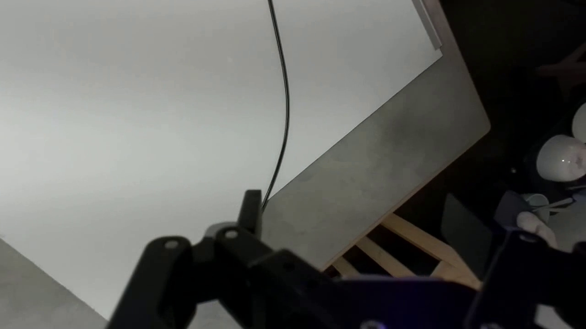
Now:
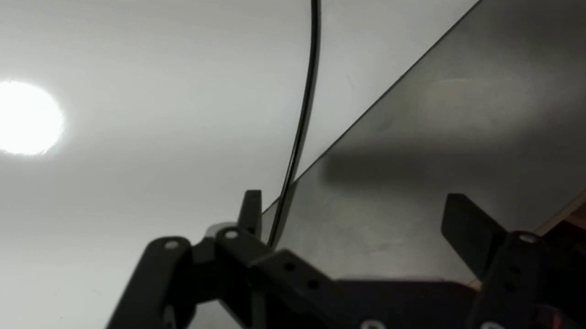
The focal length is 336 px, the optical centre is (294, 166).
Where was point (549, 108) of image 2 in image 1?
[379, 174]
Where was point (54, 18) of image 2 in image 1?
[175, 119]
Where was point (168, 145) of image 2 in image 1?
[215, 179]
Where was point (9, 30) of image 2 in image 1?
[153, 122]
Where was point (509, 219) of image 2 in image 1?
[363, 222]
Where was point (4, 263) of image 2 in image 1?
[117, 234]
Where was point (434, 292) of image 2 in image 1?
on the gripper
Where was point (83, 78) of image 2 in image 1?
[182, 146]
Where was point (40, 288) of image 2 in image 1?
[133, 248]
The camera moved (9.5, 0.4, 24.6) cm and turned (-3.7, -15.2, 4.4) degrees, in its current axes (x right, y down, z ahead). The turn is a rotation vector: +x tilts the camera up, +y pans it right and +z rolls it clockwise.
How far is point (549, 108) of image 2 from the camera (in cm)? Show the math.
Match in image 1: (379, 174)
Lens distortion: small
With the camera's turn undone = (379, 174) rotated by (3.7, 15.2, -4.4) degrees = (483, 141)
Disparity in x = 483 − 549 = -66 px
Pixels from centre = 483 − 294 = 189 px
Depth = (focal length × move right − pixels from centre × move ahead) / disparity = (336 × 9.5 − 189 × 24.6) / (-66) = (3192 − 4649.4) / (-66) = -1457.4 / (-66) = 22.1 cm
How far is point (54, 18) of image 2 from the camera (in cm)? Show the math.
Match in image 1: (175, 119)
Lens distortion: small
With the camera's turn undone = (175, 119) rotated by (3.7, 15.2, -4.4) degrees = (264, 105)
Disparity in x = 264 − 54 = 210 px
Pixels from centre = 264 − 294 = -30 px
Depth = (focal length × move right − pixels from centre × move ahead) / disparity = (336 × 9.5 − (-30) × 24.6) / 210 = (3192 − (-738)) / 210 = 3930 / 210 = 18.7 cm
